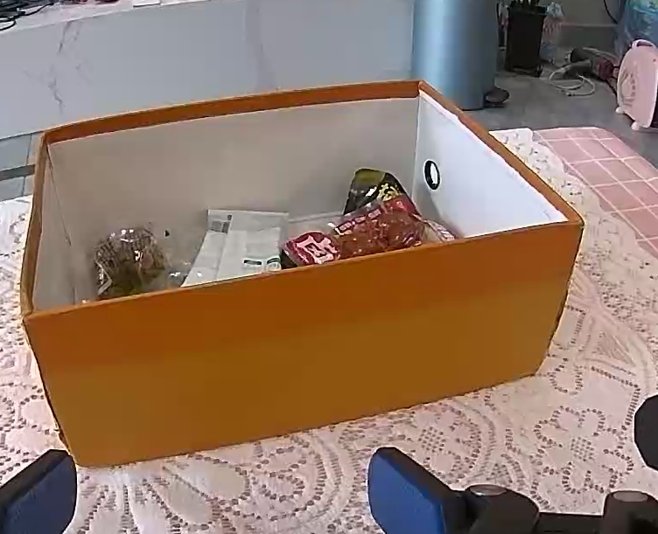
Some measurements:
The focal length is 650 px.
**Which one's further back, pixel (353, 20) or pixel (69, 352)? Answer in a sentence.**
Of the pair pixel (353, 20) and pixel (69, 352), the one farther out is pixel (353, 20).

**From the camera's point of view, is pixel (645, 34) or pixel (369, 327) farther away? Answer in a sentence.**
Measured from the camera, the farther of pixel (369, 327) and pixel (645, 34) is pixel (645, 34).

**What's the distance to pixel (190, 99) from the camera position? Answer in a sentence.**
The estimated depth of pixel (190, 99) from the camera is 1.70 m.

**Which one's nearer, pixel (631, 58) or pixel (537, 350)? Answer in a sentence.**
Of pixel (631, 58) and pixel (537, 350), the one in front from the camera's view is pixel (537, 350).

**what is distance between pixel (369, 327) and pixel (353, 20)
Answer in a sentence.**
The distance separating pixel (369, 327) and pixel (353, 20) is roughly 1.55 m.

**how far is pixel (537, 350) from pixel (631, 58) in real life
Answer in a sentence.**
The Euclidean distance from pixel (631, 58) to pixel (537, 350) measures 1.66 m.

